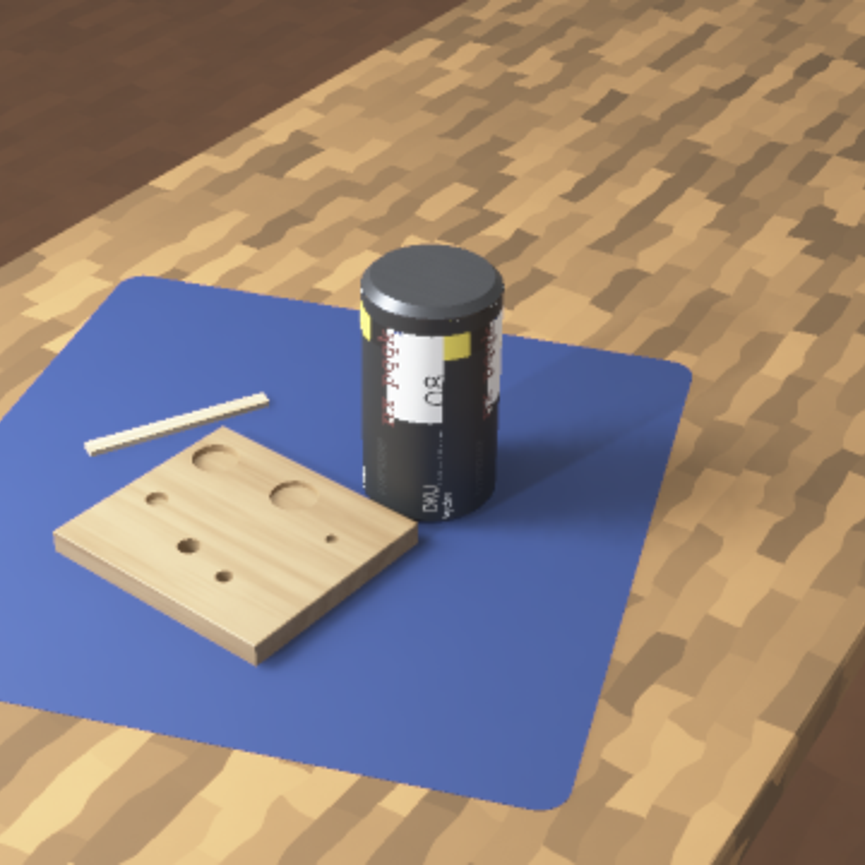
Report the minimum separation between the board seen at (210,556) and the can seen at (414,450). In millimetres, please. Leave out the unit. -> 5
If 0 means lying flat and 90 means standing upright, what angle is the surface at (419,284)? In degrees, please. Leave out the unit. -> 0
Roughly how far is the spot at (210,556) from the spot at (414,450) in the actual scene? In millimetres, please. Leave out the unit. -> 106
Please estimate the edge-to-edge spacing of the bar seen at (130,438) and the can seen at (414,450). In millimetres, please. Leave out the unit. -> 77
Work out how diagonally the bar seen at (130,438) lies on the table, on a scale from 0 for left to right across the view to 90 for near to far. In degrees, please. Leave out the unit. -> 29
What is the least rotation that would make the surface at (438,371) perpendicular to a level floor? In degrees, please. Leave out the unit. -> 0
